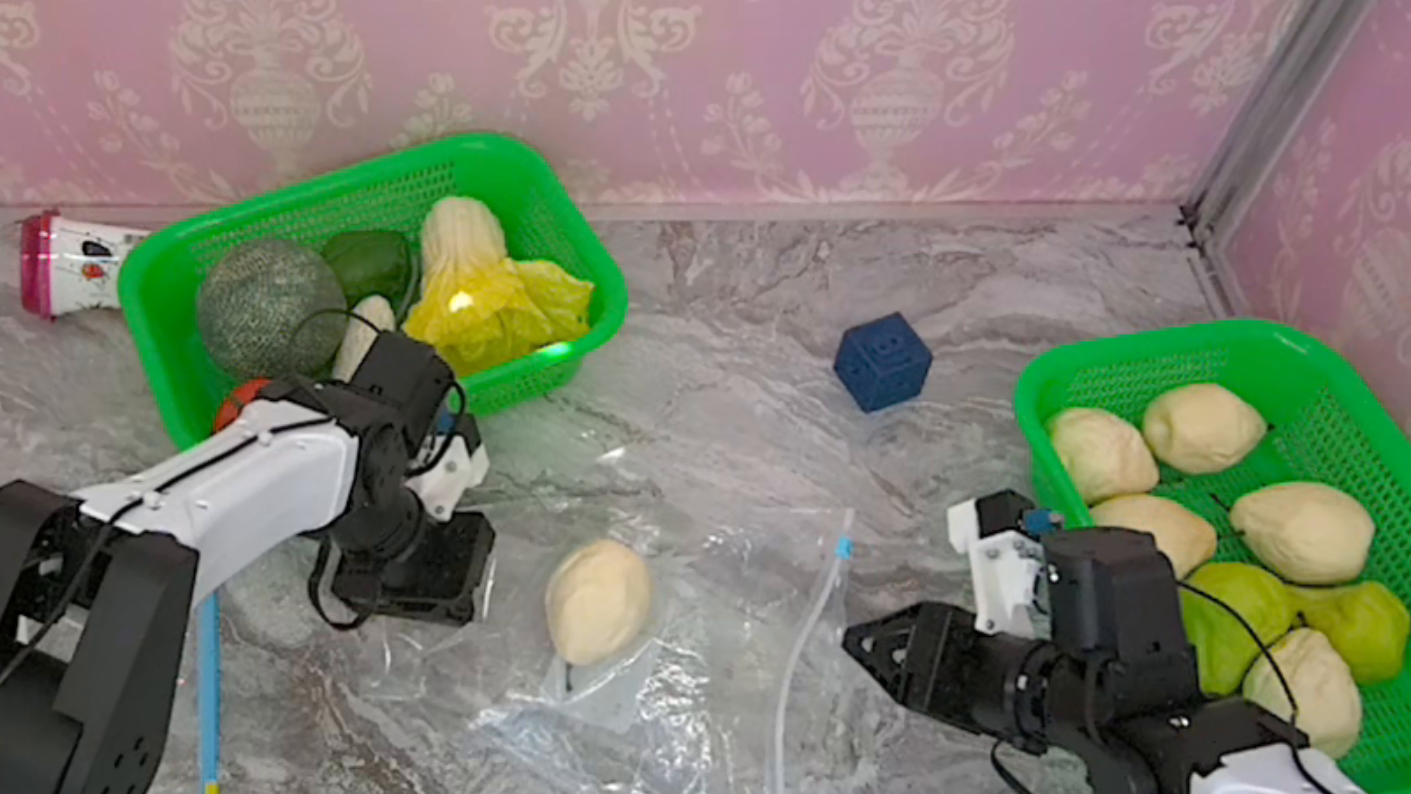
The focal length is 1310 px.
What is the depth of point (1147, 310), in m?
1.16
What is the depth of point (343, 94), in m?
1.15
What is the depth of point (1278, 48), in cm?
111.0
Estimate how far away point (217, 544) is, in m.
0.59
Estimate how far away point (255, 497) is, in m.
0.62
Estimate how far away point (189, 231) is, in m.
1.08
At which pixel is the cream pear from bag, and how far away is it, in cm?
(1297, 530), 94.3 cm
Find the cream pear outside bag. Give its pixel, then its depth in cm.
(1107, 460), 98.5 cm
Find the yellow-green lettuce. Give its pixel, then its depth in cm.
(484, 319), 102.2 cm
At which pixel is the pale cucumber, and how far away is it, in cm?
(361, 338), 107.5 cm
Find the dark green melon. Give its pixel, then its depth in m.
(271, 308), 1.015 m
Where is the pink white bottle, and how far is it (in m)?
(67, 264), 1.094 m
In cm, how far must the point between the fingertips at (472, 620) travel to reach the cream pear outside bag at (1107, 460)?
49.2
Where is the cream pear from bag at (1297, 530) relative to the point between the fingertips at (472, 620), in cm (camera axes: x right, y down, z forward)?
59.5, -6.4, 0.5
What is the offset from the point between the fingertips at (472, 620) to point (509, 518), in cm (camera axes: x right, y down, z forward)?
2.6, -6.2, 8.4
